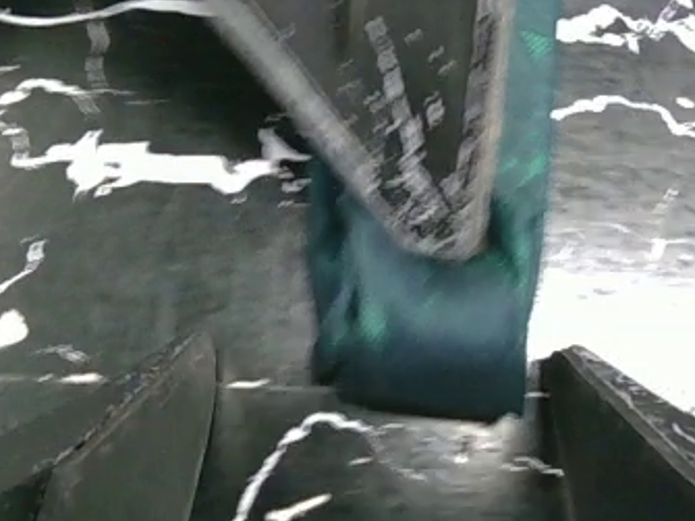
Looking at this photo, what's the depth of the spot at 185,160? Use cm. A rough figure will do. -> Around 16 cm.
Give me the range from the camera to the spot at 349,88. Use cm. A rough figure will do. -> Around 12 cm.
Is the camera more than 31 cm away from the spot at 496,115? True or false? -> False.
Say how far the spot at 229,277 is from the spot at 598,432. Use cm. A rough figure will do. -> Around 8 cm.
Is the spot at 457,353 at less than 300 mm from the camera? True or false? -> True.
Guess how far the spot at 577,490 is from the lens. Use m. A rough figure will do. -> Around 0.13 m.
